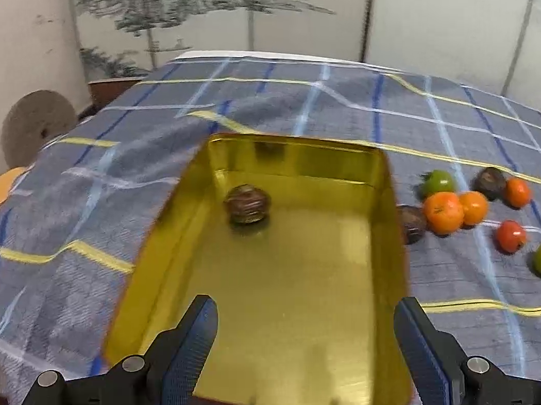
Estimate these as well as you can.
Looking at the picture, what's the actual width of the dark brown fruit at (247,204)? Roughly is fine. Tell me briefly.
I'd estimate 0.04 m.
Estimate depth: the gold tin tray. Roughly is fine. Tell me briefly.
Depth: 0.24 m.
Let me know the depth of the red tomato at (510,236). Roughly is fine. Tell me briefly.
Close to 0.26 m.
